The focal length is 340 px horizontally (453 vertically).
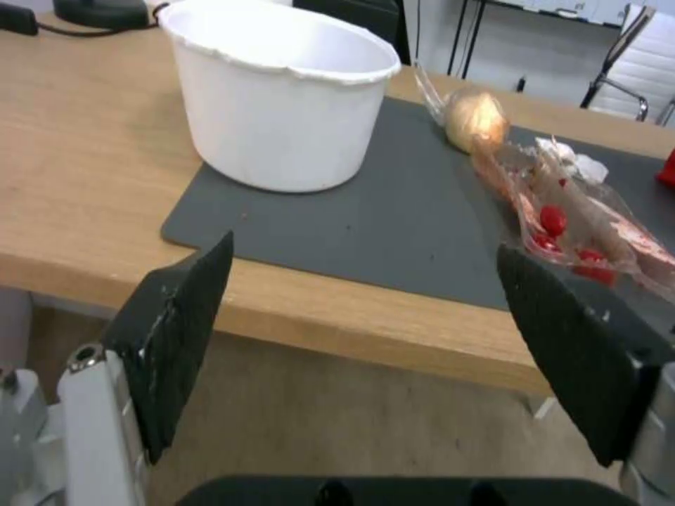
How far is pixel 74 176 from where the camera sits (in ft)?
0.97

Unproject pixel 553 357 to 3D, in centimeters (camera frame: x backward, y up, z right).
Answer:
(-9.8, -2.2, 6.2)

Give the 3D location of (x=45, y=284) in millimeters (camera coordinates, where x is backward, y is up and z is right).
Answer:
(-241, -17, -208)

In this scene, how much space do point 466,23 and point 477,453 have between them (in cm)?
249.7

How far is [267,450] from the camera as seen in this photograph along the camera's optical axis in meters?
0.95

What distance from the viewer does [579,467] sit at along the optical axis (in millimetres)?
1088

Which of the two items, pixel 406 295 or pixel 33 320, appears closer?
pixel 406 295

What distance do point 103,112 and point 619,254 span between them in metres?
0.54

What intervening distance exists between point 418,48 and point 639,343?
10.187ft

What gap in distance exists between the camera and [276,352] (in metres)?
1.17

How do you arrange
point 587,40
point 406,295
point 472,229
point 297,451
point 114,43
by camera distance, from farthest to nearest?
point 587,40
point 297,451
point 114,43
point 472,229
point 406,295

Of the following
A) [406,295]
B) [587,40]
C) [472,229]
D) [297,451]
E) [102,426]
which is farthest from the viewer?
[587,40]

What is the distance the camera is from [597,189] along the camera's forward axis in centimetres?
43.3

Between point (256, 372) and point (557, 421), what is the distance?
104.9cm

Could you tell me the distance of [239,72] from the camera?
0.869 feet

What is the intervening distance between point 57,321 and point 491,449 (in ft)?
4.71

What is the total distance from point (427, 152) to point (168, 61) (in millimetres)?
411

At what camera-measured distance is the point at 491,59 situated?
285.6cm

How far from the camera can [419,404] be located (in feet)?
3.69

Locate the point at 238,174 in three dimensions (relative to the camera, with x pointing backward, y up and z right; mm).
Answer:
(-322, 56, -93)

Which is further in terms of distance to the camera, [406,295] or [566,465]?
[566,465]

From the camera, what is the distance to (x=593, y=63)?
2804 millimetres

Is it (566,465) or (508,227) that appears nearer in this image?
(508,227)
